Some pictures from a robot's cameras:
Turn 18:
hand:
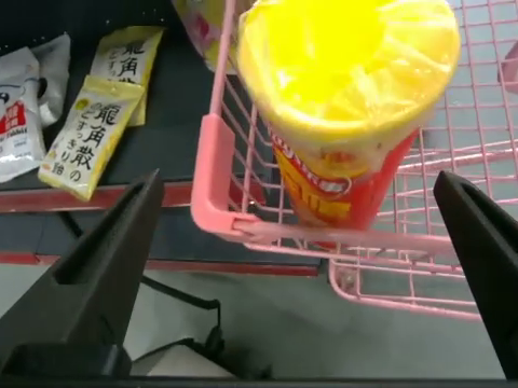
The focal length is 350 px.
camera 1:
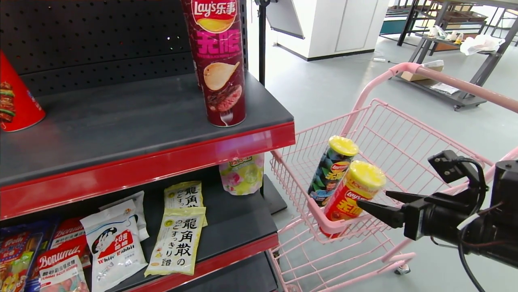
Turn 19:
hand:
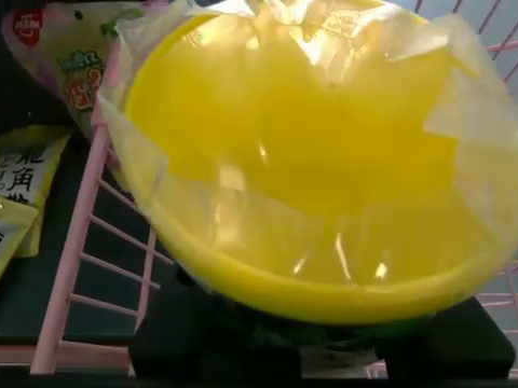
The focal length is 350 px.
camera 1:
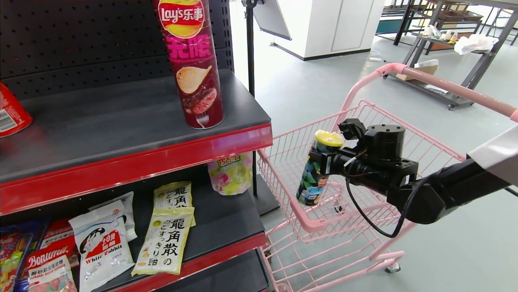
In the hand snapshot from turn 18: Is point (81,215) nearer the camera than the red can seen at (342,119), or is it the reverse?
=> red can seen at (342,119)
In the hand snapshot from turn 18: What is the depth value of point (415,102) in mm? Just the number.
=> 98
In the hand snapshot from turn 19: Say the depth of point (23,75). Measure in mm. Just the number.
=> 437
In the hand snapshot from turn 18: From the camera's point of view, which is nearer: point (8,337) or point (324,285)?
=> point (8,337)
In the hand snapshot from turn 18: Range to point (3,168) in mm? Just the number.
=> 610
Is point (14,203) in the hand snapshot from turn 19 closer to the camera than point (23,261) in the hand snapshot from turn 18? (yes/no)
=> Yes
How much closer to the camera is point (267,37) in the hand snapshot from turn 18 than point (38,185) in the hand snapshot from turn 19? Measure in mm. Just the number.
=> 351
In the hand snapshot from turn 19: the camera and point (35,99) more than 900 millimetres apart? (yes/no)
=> No
